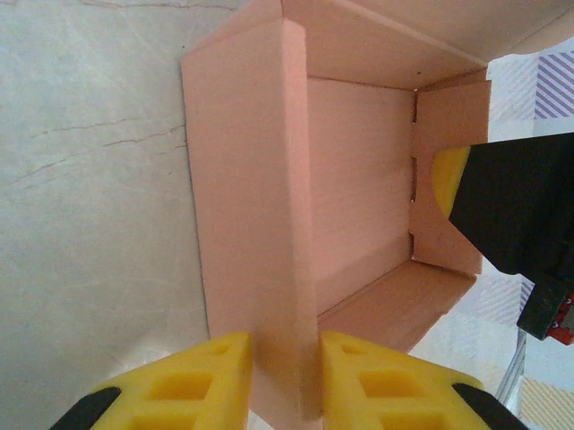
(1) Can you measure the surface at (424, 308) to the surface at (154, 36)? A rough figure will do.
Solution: 15 cm.
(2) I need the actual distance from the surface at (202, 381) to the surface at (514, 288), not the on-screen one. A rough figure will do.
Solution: 53 cm.
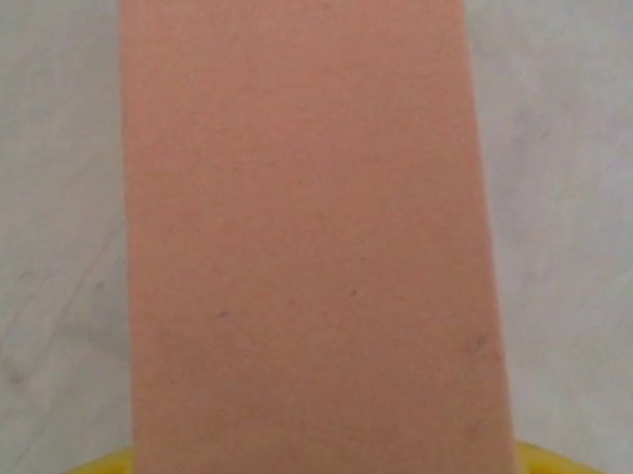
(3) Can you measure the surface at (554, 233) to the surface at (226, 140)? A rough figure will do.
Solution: 18 cm.
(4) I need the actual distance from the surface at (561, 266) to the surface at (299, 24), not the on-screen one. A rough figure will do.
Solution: 17 cm.
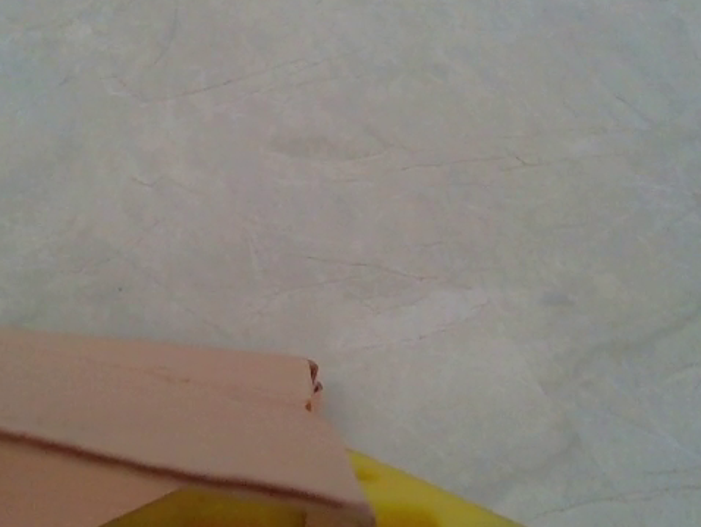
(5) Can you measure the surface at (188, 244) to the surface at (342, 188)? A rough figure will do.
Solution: 7 cm.
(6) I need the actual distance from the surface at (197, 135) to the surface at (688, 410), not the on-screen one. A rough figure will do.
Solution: 23 cm.
